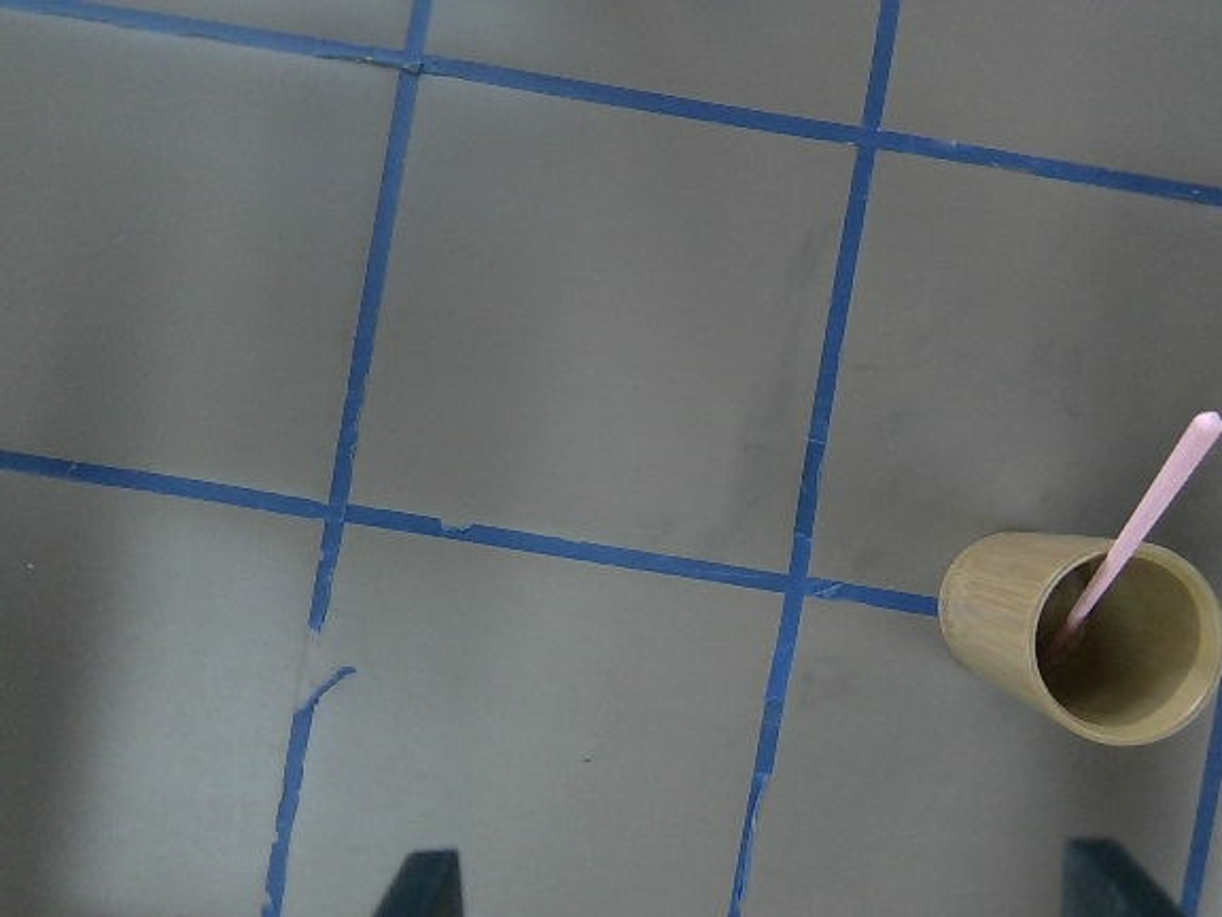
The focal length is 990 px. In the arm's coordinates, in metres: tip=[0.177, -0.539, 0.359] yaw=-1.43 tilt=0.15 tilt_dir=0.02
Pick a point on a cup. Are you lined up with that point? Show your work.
Cup: pixel (1142, 663)
Spot straight below the gripper: (702, 653)
Gap right in the picture ≈ 0.195 m
Gap up in the picture ≈ -0.001 m
Picture right, in the arm's axes = (cos(yaw), sin(yaw)) = (cos(-1.43), sin(-1.43)) = (0.140, -0.990)
Picture up, in the arm's axes = (-sin(yaw), cos(yaw)) = (0.990, 0.140)
Move = gap right * picture right + gap up * picture up = 0.195 * (0.140, -0.990) + (-0.001) * (0.990, 0.140) = (0.026, -0.193) m
Target = tip + move = (0.177, -0.539) + (0.026, -0.193) = (0.203, -0.732) m
Distance to move = sqrt(0.026^2 + (-0.193)^2) = 0.195 m
Lined up (within 0.02 m)? 0.195 >= 0.02, so no
